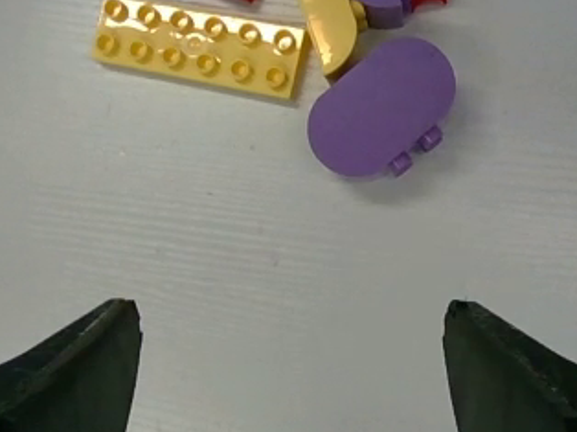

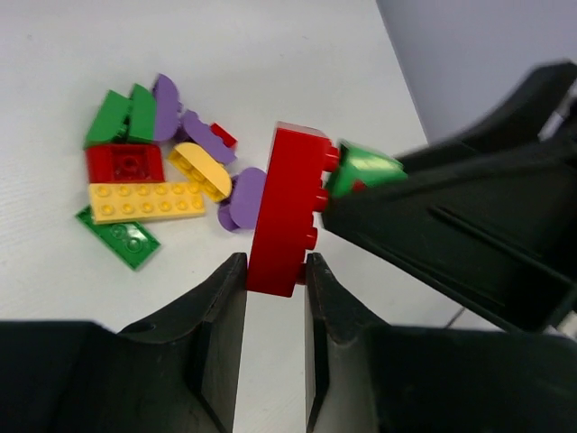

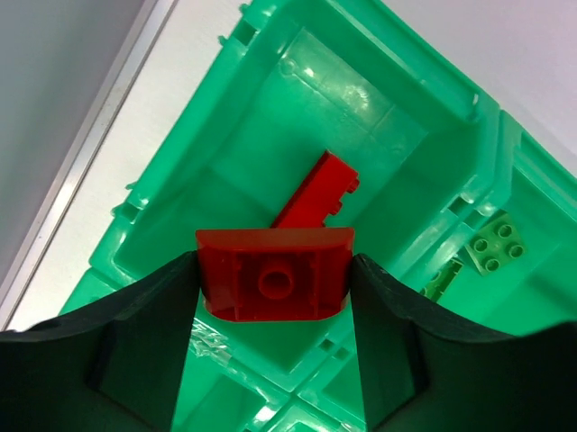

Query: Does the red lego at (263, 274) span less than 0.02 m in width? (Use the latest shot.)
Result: No
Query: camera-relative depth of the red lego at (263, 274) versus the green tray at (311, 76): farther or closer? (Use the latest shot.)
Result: closer
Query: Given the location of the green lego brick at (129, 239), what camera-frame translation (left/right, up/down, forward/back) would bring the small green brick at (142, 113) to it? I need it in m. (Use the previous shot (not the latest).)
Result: 0.011 to the left; 0.107 down; 0.001 back
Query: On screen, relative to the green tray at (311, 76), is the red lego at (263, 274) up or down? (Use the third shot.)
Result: down
